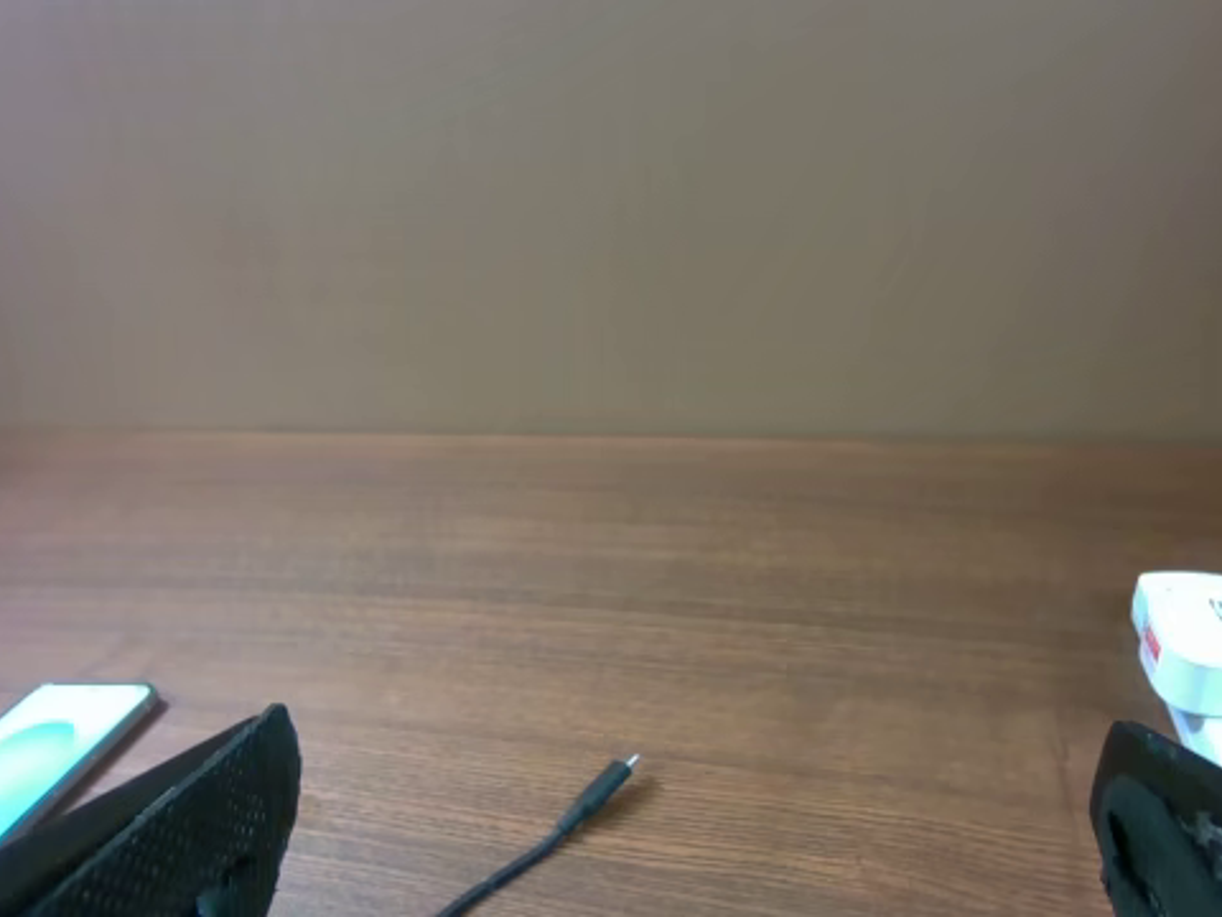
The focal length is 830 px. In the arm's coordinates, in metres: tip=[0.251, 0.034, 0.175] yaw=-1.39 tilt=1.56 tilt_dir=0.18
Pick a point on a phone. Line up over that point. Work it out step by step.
Phone: pixel (24, 762)
Spot straight below the gripper: below the picture
Error right in the picture ≈ -0.311 m
Error up in the picture ≈ 0.197 m
Picture right, in the arm's axes = (cos(yaw), sin(yaw)) = (cos(-1.39), sin(-1.39)) = (0.180, -0.984)
Picture up, in the arm's axes = (-sin(yaw), cos(yaw)) = (0.984, 0.180)
Move = error right × picture right + error up × picture up = -0.311 × (0.180, -0.984) + 0.197 × (0.984, 0.180) = (0.138, 0.341) m
New position = tip + move = (0.251, 0.034) + (0.138, 0.341) = (0.389, 0.375) m
Length of the move = √(0.138² + 0.341²) = 0.368 m
Already lined up (within 0.02 m)? 0.368 ≥ 0.02, so no
